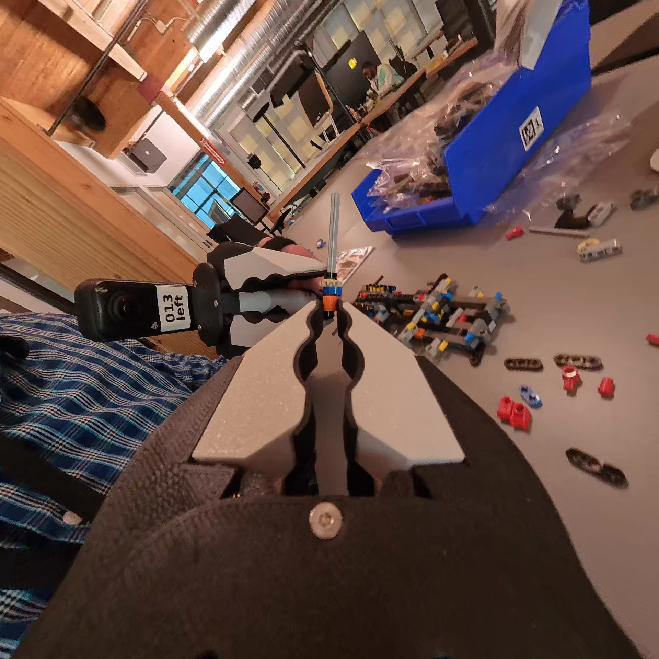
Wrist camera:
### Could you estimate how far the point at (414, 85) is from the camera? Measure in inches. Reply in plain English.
The depth of the point at (414, 85) is 141.1 inches.

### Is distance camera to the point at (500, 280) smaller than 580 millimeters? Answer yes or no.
Yes.

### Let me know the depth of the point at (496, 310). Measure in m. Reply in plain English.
The point at (496, 310) has a depth from the camera of 0.235 meters.

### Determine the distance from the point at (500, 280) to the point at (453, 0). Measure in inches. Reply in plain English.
Straight-line distance, the point at (500, 280) to the point at (453, 0): 232.9 inches.

